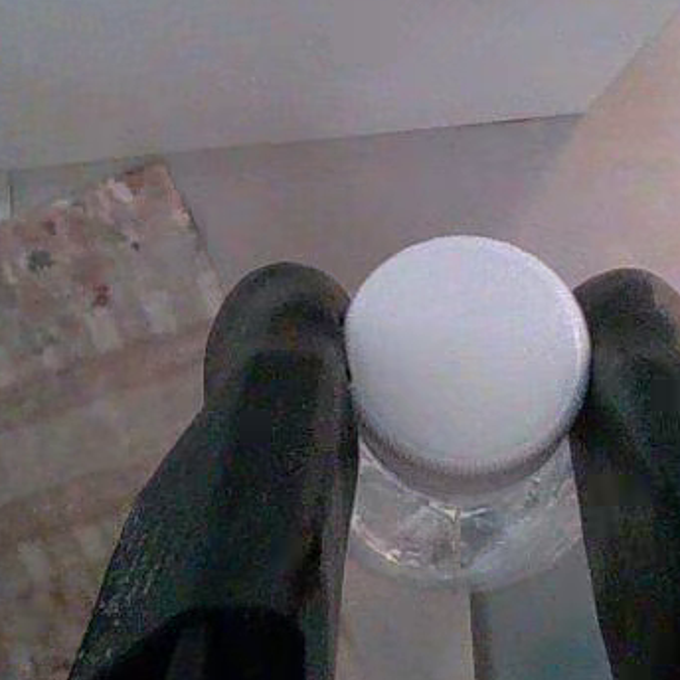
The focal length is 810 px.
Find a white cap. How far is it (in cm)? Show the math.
Position in the image: (465, 333)
Opposite edges: (467, 238), (467, 493)
Size in the image = 493 − 238 = 255 px
Physical size ≈ 2.8 cm
Depth = focal length × physical size / size in the image = 810 × 2.8 / 255 = 8.9 cm
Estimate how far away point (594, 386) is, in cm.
8.1
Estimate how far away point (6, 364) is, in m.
0.676
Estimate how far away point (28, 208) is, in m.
0.661
